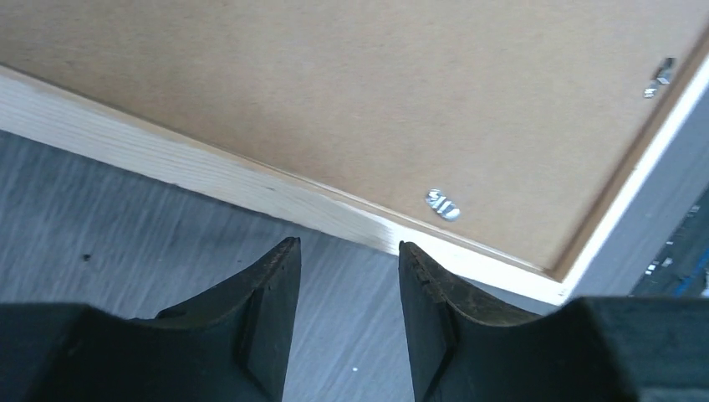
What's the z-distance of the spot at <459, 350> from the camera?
64 millimetres
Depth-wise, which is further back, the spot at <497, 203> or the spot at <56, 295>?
the spot at <497, 203>
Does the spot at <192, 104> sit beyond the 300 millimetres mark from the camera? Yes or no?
no
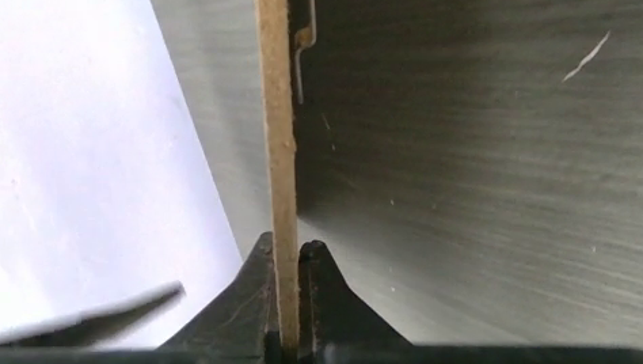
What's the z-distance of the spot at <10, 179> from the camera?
574 millimetres
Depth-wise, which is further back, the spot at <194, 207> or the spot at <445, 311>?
the spot at <194, 207>
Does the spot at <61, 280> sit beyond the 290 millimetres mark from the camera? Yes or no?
yes
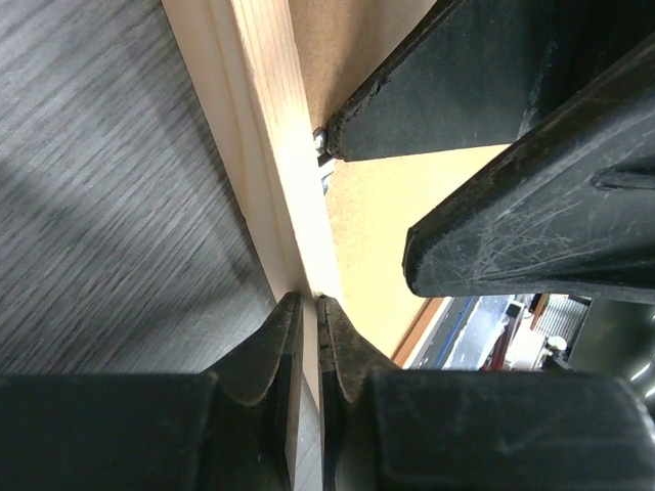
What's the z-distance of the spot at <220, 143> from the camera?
108 millimetres
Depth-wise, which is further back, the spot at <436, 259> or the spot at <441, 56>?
the spot at <441, 56>
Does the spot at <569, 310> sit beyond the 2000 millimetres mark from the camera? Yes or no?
yes
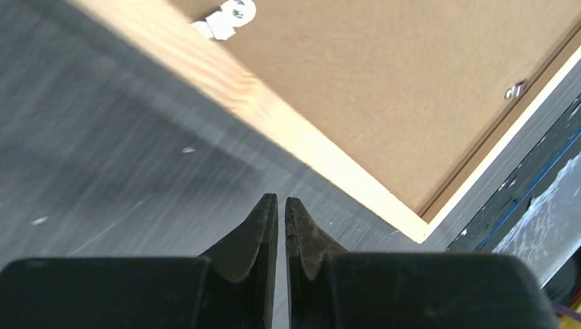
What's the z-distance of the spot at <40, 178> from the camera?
112 millimetres
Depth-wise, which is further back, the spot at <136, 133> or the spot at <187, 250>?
the spot at <187, 250>
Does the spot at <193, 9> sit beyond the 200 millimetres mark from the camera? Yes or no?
no
